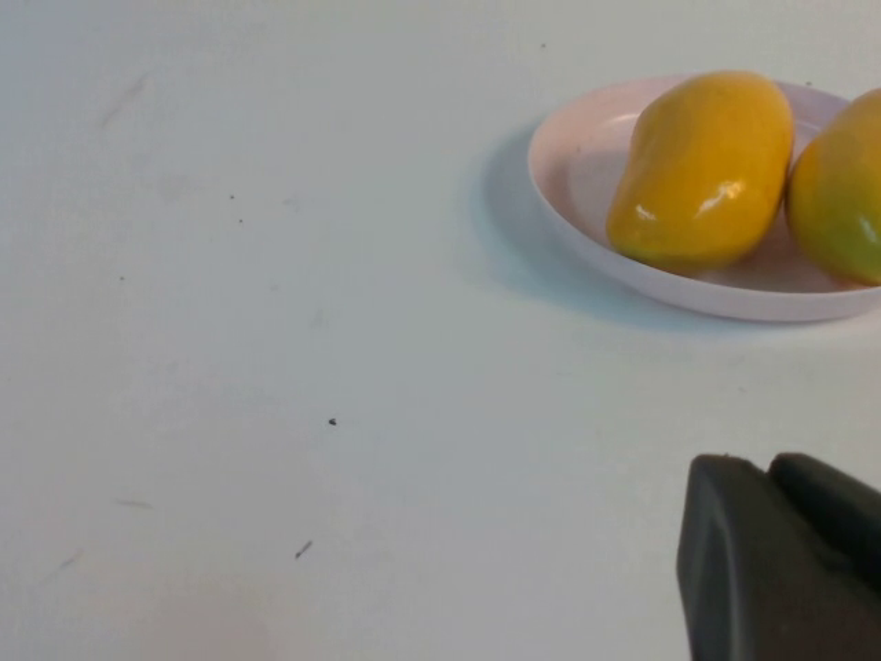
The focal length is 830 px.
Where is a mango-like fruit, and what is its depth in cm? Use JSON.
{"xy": [698, 193], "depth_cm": 30.7}
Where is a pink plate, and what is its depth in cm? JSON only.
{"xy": [580, 145], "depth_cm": 41.1}
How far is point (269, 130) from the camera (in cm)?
44.7
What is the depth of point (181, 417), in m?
0.295
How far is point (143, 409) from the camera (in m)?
0.299
